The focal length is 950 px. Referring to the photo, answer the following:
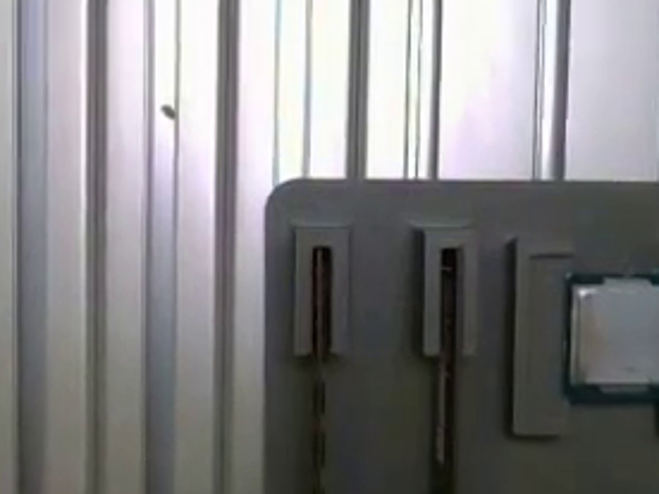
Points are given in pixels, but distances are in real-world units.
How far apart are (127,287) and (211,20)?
0.280 ft

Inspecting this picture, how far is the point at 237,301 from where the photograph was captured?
290mm

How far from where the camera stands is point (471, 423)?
0.935ft

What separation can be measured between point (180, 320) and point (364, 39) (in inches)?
4.04

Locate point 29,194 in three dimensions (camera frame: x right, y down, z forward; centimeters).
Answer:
(-9.2, -1.6, 28.7)

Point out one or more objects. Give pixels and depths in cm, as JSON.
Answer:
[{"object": "ram", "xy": [318, 464], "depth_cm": 28.2}]

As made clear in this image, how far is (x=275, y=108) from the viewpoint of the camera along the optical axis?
28.9cm

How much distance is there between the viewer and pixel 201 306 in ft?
0.951

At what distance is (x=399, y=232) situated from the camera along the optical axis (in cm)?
28.2

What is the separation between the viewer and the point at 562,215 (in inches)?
11.17

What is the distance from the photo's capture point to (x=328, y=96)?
0.949 ft

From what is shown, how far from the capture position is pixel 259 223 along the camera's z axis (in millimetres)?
289

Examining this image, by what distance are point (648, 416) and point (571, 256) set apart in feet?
0.184

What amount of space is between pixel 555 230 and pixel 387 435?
7.9cm

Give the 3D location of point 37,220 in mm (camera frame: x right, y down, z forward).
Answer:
(-90, -8, 287)
